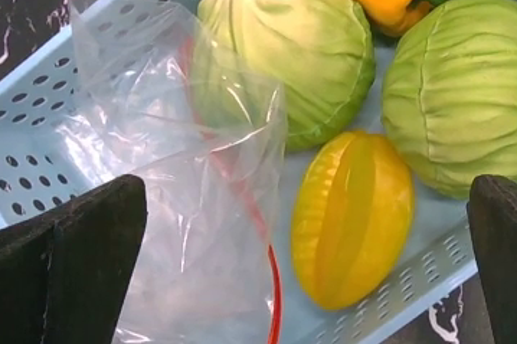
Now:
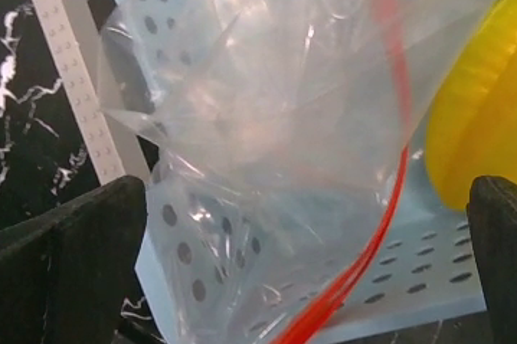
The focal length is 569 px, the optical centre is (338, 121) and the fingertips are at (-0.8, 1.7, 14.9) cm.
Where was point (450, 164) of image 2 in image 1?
[315, 279]
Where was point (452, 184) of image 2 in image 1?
[322, 292]
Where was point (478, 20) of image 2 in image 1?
[298, 180]
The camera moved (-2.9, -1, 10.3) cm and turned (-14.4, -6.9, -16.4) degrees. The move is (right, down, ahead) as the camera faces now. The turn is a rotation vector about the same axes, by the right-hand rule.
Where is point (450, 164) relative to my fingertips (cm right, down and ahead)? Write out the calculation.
Same point in image 1: (315, 279)
Lens distortion: small
Without the rotation = (315, 279) rotated by (14.4, 6.9, 16.4) degrees = (360, 131)
Parallax in x = 360 - 450 = -90 px
Pixels from centre = 360 - 338 = 22 px
Depth = (focal length × move right - pixels from centre × move ahead) / parallax = (569 × (-2.9) - 22 × 10.3) / (-90) = (-1650.1 - 226.6) / (-90) = -1876.7 / (-90) = 20.9 cm
Right of the camera = (x - centre x) × depth / focal length = (450 - 338) × 20.9 / 569 = 4.1 cm
Down from the camera = (y - centre y) × depth / focal length = (164 - 121) × 20.9 / 569 = 1.6 cm
Offset = (right, down, depth) - fingertips = (4.1, 1.6, 20.9) - (-0.8, 1.7, 14.9) = (4.9, -0.1, 6.0) cm
Between the fingers? no
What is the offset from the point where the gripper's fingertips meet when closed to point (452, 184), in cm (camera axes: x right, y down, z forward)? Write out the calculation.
Same point in image 1: (322, 292)
Lens distortion: small
Without the rotation = (322, 292) rotated by (14.4, 6.9, 16.4) degrees = (363, 145)
Parallax in x = 363 - 452 = -89 px
Pixels from centre = 363 - 338 = 25 px
Depth = (focal length × move right - pixels from centre × move ahead) / parallax = (569 × (-2.9) - 25 × 10.3) / (-89) = (-1650.1 - 257.5) / (-89) = -1907.6 / (-89) = 21.4 cm
Right of the camera = (x - centre x) × depth / focal length = (452 - 338) × 21.4 / 569 = 4.3 cm
Down from the camera = (y - centre y) × depth / focal length = (184 - 121) × 21.4 / 569 = 2.4 cm
Offset = (right, down, depth) - fingertips = (4.3, 2.4, 21.4) - (-0.8, 1.7, 14.9) = (5.1, 0.7, 6.5) cm
Between the fingers? no
